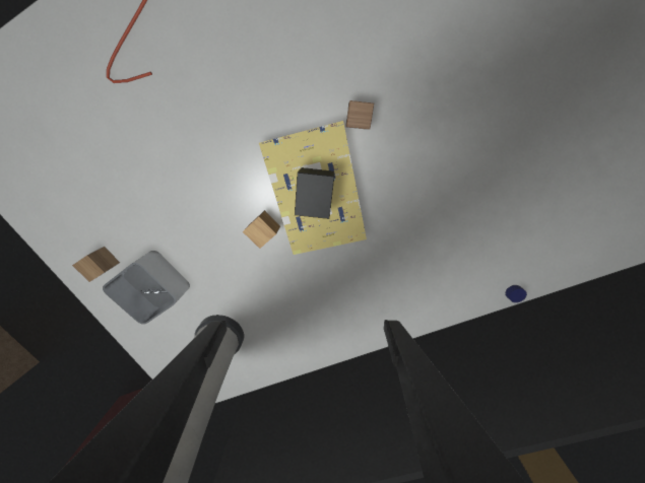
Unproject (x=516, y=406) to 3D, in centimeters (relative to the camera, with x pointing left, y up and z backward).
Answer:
(-36.2, -30.8, -50.9)

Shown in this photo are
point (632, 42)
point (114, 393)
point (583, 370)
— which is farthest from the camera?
point (114, 393)

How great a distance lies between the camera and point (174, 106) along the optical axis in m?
0.389

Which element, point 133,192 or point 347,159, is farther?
point 133,192

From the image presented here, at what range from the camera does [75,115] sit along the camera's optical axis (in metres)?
0.398

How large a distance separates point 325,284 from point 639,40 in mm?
532

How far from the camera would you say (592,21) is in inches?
13.32

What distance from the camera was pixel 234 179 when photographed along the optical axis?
0.425 metres

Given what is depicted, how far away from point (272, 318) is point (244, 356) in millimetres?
117

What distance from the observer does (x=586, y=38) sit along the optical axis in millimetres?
344

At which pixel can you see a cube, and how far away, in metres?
[262, 229], 0.415 metres

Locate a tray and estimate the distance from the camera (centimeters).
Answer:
[141, 281], 49.6 centimeters

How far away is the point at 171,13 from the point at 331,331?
0.538 meters

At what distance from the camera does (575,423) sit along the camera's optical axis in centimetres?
45.1

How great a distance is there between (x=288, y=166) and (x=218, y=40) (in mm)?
181

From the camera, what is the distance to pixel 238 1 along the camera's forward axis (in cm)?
34.2

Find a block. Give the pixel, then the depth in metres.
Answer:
[314,193], 0.355 metres

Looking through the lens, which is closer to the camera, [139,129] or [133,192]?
[139,129]

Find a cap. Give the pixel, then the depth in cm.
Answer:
(516, 293), 46.9 cm

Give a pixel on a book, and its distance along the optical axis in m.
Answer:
(315, 155), 0.386 m

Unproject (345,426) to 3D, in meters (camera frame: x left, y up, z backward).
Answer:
(-0.053, -0.420, -0.619)

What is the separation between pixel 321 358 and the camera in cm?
55.4
